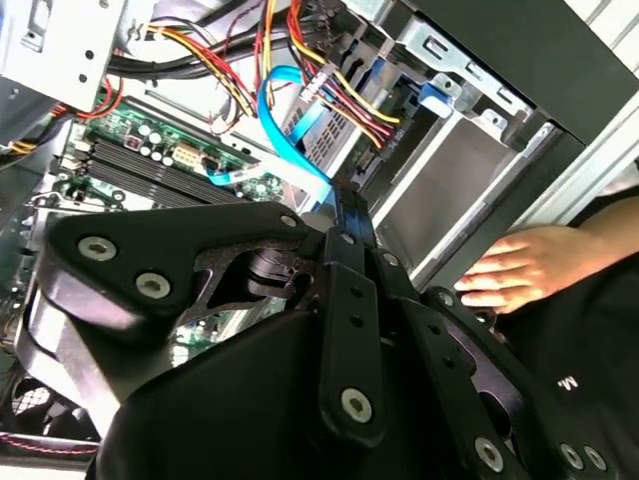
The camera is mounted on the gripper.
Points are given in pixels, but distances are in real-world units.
As the crow flies, the spot at (230, 264) to the spot at (542, 322) is 64 centimeters.
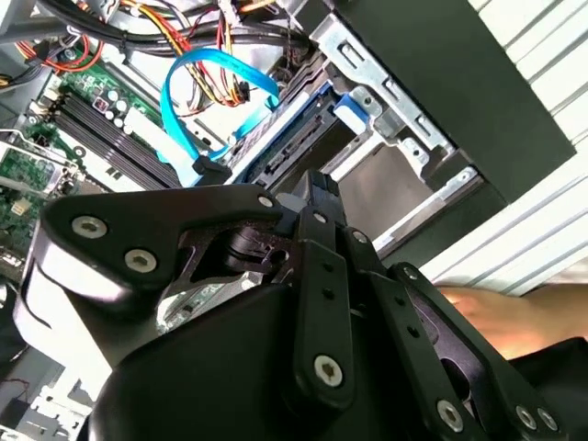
As the crow flies, the spot at (470, 397) to the spot at (216, 387) is 7 centimeters.
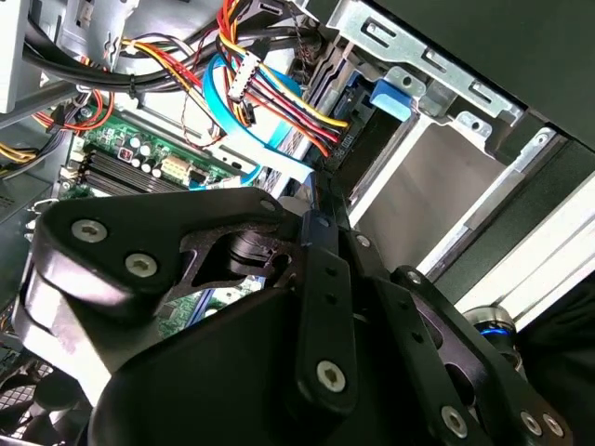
As the crow flies, the spot at (199, 373) to the spot at (304, 167) is 12 centimeters.
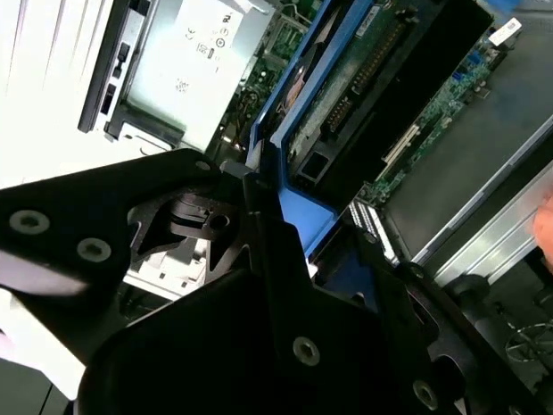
As the crow flies, the spot at (540, 12) to the spot at (127, 150) is 38 centimeters.
